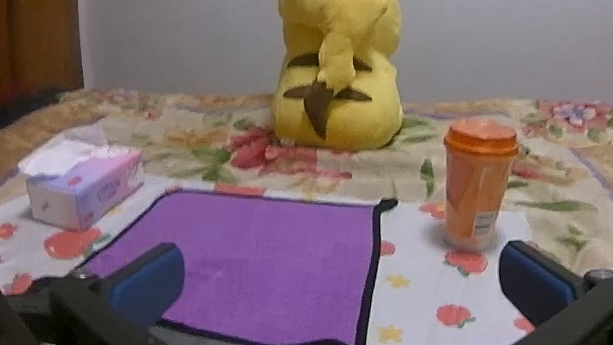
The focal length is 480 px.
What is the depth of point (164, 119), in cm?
101.4
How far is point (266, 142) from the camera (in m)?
0.915
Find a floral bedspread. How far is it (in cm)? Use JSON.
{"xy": [594, 201], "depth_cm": 65.4}
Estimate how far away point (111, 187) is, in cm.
56.4
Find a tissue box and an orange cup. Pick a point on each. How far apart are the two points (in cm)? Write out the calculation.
Tissue box: at (70, 201), depth ~ 49.4 cm
Orange cup: at (479, 145), depth ~ 47.4 cm
Gap in the image plane ~ 46.6 cm
Depth gap = 49.4 - 47.4 = 2.0 cm
Total distance = sqrt(gap in the image plane**2 + depth gap**2) = sqrt(46.6**2 + 2.0**2) = 46.6 cm
